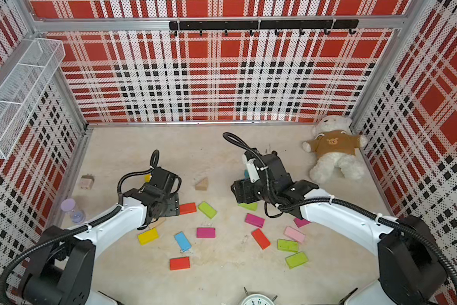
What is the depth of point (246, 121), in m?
1.291
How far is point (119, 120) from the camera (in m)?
1.250
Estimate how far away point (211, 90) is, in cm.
117.3
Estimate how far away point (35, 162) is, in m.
0.948
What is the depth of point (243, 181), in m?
0.801
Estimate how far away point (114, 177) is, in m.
1.061
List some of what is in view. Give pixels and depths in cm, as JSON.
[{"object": "magenta block", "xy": [249, 218], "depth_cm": 94.7}, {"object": "lilac round block", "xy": [65, 204], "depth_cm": 89.2}, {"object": "lime green block", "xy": [204, 207], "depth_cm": 97.4}, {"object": "lime green block lowest", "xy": [296, 259], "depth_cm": 86.6}, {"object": "magenta block", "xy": [201, 232], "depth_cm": 91.9}, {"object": "blue rectangular block", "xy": [184, 242], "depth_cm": 90.3}]
